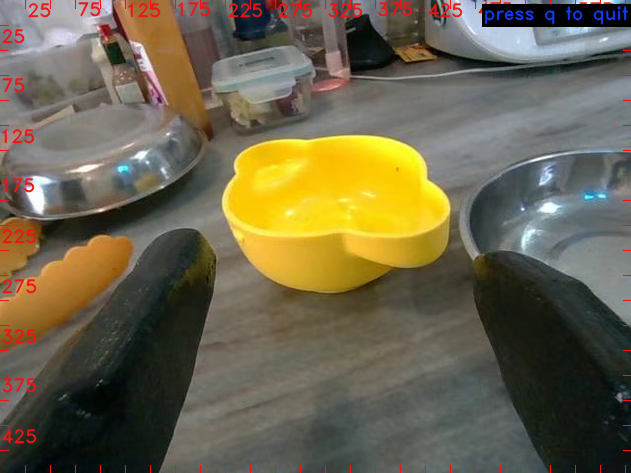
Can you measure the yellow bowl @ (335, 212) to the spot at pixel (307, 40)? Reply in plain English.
From the yellow bowl @ (335, 212) to the spot at pixel (307, 40) it is 35.9 centimeters.
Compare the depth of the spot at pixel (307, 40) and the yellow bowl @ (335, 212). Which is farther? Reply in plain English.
Between the spot at pixel (307, 40) and the yellow bowl @ (335, 212), the object deeper in the scene is the spot at pixel (307, 40).
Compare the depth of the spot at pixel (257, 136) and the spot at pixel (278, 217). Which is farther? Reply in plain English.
Given the spot at pixel (257, 136) and the spot at pixel (278, 217), the farther one from the lens is the spot at pixel (257, 136).
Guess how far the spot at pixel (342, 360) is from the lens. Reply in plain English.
The camera is separated from the spot at pixel (342, 360) by 18.1 centimeters.
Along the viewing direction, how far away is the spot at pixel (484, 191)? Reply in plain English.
The spot at pixel (484, 191) sits 21.7 centimeters from the camera.
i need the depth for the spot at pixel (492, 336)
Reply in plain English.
The depth at the spot at pixel (492, 336) is 9.3 centimeters.
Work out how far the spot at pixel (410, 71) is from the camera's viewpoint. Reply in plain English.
The spot at pixel (410, 71) is at a depth of 55.1 centimeters.
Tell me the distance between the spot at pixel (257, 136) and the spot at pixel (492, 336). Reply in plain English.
A string stretched from the spot at pixel (257, 136) to the spot at pixel (492, 336) would measure 39.0 centimeters.
